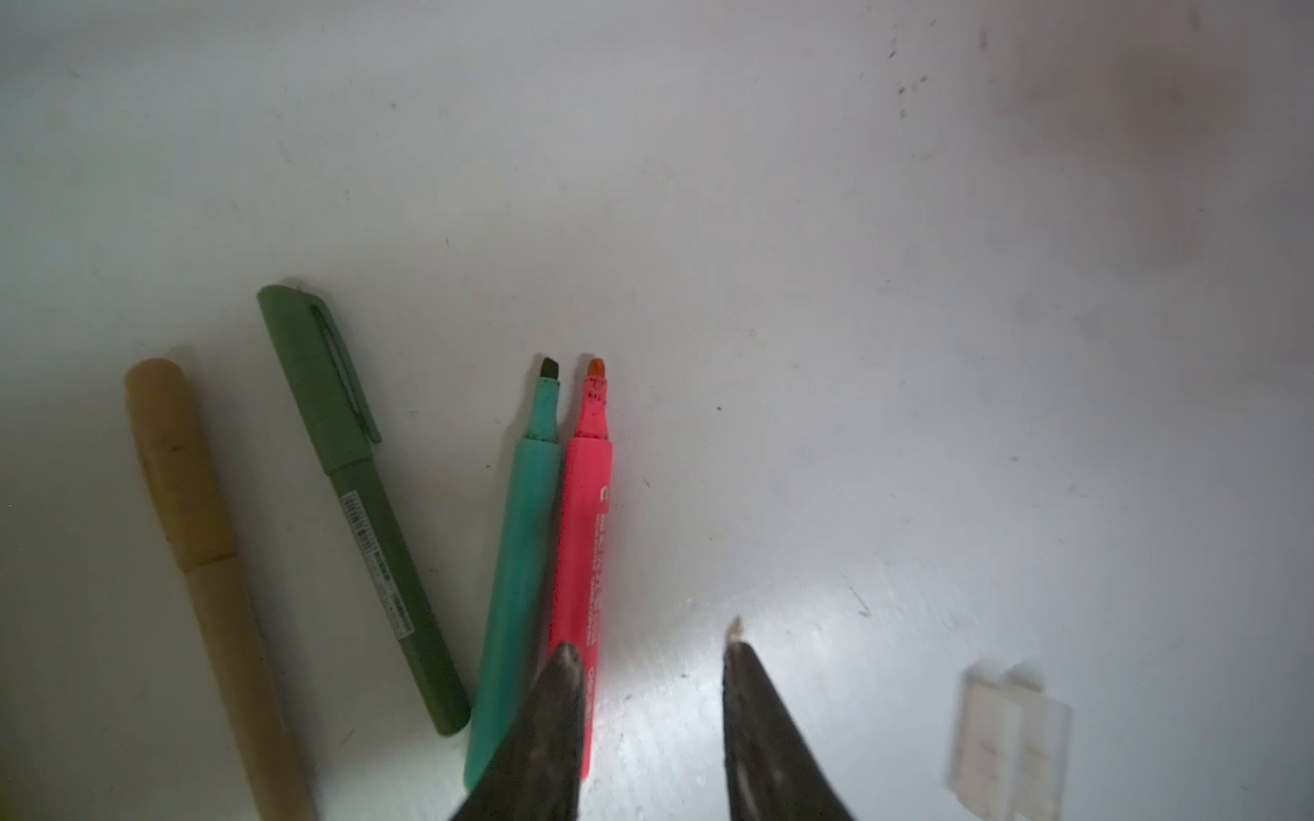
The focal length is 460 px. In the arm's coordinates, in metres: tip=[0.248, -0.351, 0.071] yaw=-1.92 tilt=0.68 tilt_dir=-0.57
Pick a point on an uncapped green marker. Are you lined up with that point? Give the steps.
Uncapped green marker: pixel (519, 568)
Where the gripper would land, going straight down: (625, 607)
Error right in the image ≈ -0.034 m
Error up in the image ≈ 0.013 m
Image right, in the arm's axes = (cos(yaw), sin(yaw)) = (cos(-1.92), sin(-1.92)) = (-0.342, -0.940)
Image up, in the arm's axes = (-sin(yaw), cos(yaw)) = (0.940, -0.342)
Move = error right * image right + error up * image up = -0.034 * (-0.342, -0.940) + 0.013 * (0.940, -0.342) = (0.024, 0.028) m
Goal = tip + move = (0.248, -0.351) + (0.024, 0.028) = (0.272, -0.323) m
Length of the move = sqrt(0.024^2 + 0.028^2) = 0.037 m
Lined up (within 0.02 m)? 0.037 >= 0.02, so no
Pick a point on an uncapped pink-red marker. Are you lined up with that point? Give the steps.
Uncapped pink-red marker: pixel (587, 540)
Where the gripper would land, going straight down: (625, 607)
Error right in the image ≈ -0.014 m
Error up in the image ≈ 0.020 m
Image right, in the arm's axes = (cos(yaw), sin(yaw)) = (cos(-1.92), sin(-1.92)) = (-0.342, -0.940)
Image up, in the arm's axes = (-sin(yaw), cos(yaw)) = (0.940, -0.342)
Move = error right * image right + error up * image up = -0.014 * (-0.342, -0.940) + 0.020 * (0.940, -0.342) = (0.024, 0.006) m
Goal = tip + move = (0.248, -0.351) + (0.024, 0.006) = (0.272, -0.345) m
Length of the move = sqrt(0.024^2 + 0.006^2) = 0.025 m
Lined up (within 0.02 m)? 0.025 >= 0.02, so no
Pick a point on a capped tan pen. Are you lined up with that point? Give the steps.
Capped tan pen: pixel (192, 554)
Where the gripper would land, going straight down: (625, 607)
Error right in the image ≈ -0.123 m
Error up in the image ≈ 0.018 m
Image right, in the arm's axes = (cos(yaw), sin(yaw)) = (cos(-1.92), sin(-1.92)) = (-0.342, -0.940)
Image up, in the arm's axes = (-sin(yaw), cos(yaw)) = (0.940, -0.342)
Move = error right * image right + error up * image up = -0.123 * (-0.342, -0.940) + 0.018 * (0.940, -0.342) = (0.059, 0.109) m
Goal = tip + move = (0.248, -0.351) + (0.059, 0.109) = (0.307, -0.242) m
Length of the move = sqrt(0.059^2 + 0.109^2) = 0.124 m
Lined up (within 0.02 m)? 0.124 >= 0.02, so no
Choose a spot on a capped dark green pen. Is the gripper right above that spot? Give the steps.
Capped dark green pen: pixel (356, 497)
Where the gripper would land, going straight down: (625, 607)
Error right in the image ≈ -0.081 m
Error up in the image ≈ 0.032 m
Image right, in the arm's axes = (cos(yaw), sin(yaw)) = (cos(-1.92), sin(-1.92)) = (-0.342, -0.940)
Image up, in the arm's axes = (-sin(yaw), cos(yaw)) = (0.940, -0.342)
Move = error right * image right + error up * image up = -0.081 * (-0.342, -0.940) + 0.032 * (0.940, -0.342) = (0.058, 0.065) m
Goal = tip + move = (0.248, -0.351) + (0.058, 0.065) = (0.306, -0.286) m
Length of the move = sqrt(0.058^2 + 0.065^2) = 0.087 m
Lined up (within 0.02 m)? 0.087 >= 0.02, so no
